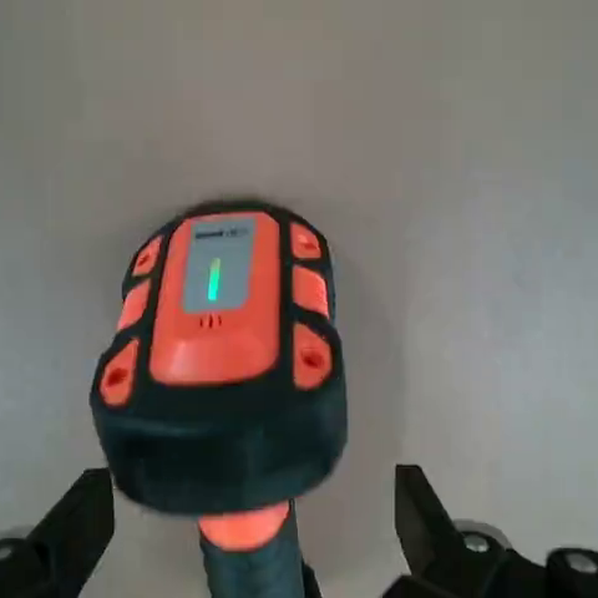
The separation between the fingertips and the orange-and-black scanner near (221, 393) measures 0.055m.
